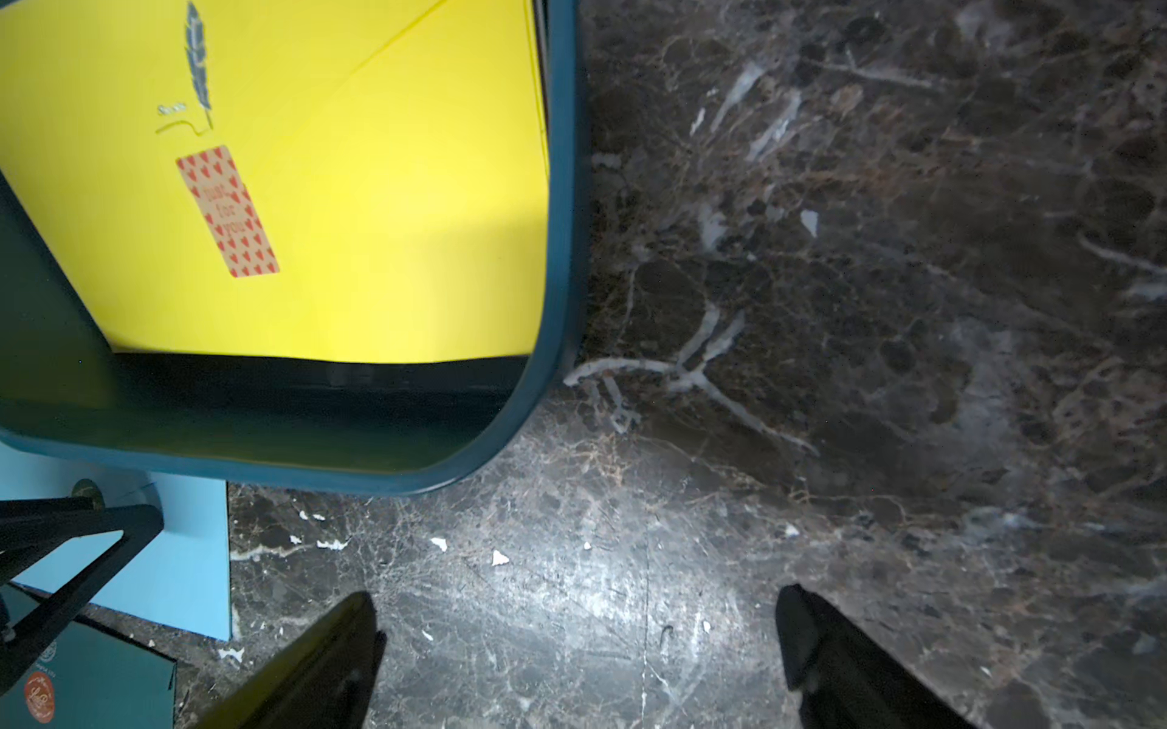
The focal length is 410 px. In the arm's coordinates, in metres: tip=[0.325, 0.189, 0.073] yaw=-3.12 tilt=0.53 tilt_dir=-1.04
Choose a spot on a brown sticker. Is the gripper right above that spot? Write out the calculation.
Brown sticker: at (227, 211)
Where the gripper would land: (625, 516)
Offset right in the image ≈ -0.124 m
Offset up in the image ≈ 0.101 m
Image right, in the arm's axes = (cos(yaw), sin(yaw)) = (cos(-3.12), sin(-3.12)) = (-1.000, -0.022)
Image up, in the arm's axes = (-sin(yaw), cos(yaw)) = (0.022, -1.000)
Move = offset right * image right + offset up * image up = -0.124 * (-1.000, -0.022) + 0.101 * (0.022, -1.000) = (0.126, -0.098) m
New position = tip + move = (0.325, 0.189) + (0.126, -0.098) = (0.451, 0.091) m
Length of the move = sqrt(0.126^2 + (-0.098)^2) = 0.160 m
Lined up (within 0.02 m)? 0.160 >= 0.02, so no
